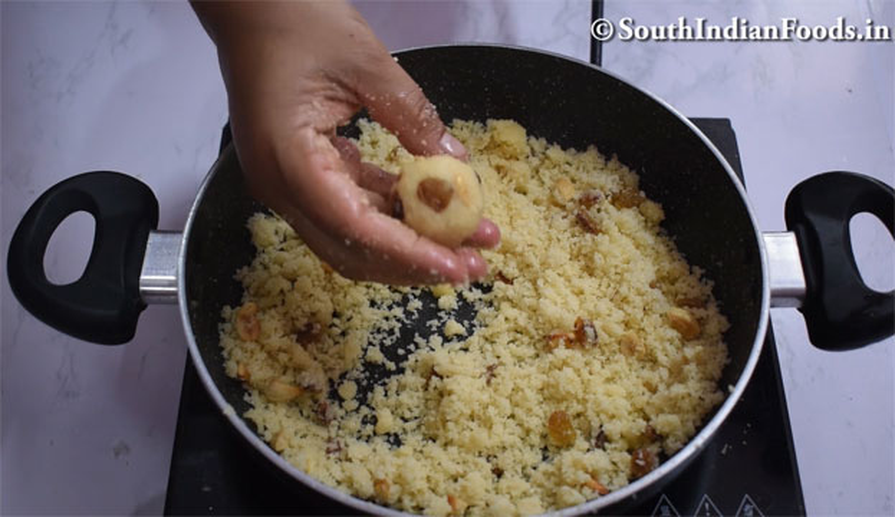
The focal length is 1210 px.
the black pan handle at x=105, y=266 distance from the round sweet ball at x=440, y=198 (mm)	155
width of the round sweet ball in scene (mm)	35
grip width for the black pan handle at x=105, y=266 (mm)	73
the black pan handle at x=105, y=266 distance from lens (mm)	534
